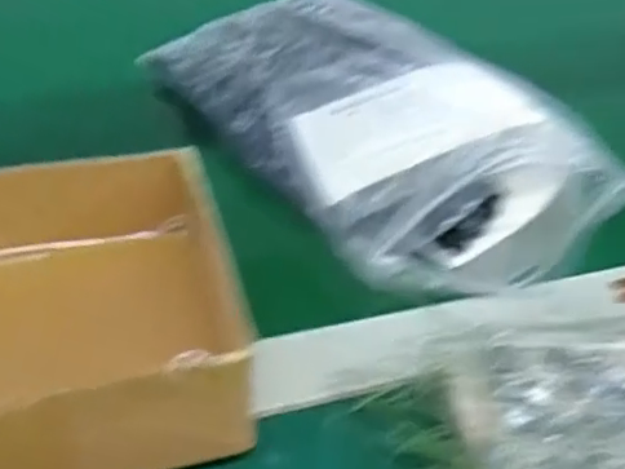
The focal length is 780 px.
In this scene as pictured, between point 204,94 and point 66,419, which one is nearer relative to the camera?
point 66,419

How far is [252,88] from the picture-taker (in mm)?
480

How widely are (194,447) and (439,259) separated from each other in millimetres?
185

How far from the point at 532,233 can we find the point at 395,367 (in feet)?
0.433

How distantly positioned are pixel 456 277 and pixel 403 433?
0.115 metres

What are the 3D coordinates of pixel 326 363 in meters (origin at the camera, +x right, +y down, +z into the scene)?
(0.007, 0.063, 0.377)

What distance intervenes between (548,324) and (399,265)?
89mm

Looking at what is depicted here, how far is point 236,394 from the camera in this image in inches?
12.19

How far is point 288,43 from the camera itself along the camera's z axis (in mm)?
496

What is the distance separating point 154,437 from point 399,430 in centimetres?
10.7

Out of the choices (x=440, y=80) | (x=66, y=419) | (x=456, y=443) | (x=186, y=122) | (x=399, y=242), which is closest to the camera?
(x=66, y=419)

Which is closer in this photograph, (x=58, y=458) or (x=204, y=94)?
(x=58, y=458)

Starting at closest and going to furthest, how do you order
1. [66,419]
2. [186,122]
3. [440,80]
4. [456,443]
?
[66,419]
[456,443]
[440,80]
[186,122]

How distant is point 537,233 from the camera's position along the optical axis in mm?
453

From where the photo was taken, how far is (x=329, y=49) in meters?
0.489

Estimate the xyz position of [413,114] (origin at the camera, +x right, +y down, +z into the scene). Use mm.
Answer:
(60, -71, 460)

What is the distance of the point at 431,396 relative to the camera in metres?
0.349

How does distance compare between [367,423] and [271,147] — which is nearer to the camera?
[367,423]

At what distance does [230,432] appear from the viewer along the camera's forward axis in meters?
0.319

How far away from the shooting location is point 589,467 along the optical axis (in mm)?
325

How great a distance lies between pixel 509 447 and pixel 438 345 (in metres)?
0.058

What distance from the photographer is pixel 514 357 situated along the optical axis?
360mm

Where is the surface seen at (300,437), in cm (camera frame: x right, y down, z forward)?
(-0.5, 9.1, 34.9)
